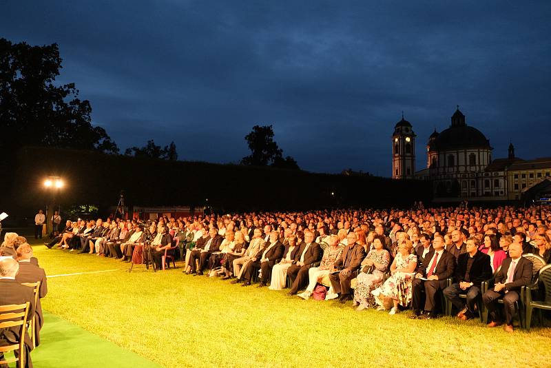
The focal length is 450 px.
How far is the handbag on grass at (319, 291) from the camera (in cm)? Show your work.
Edges: (321, 284), (317, 300)
True size ≈ 30.8 cm
Apparent size = √((321 − 317)² + (300 − 284)²) = 16 px
Distance from the camera = focal length × true size ÷ apparent size = 450 × 30.8 ÷ 16 = 866.2 cm
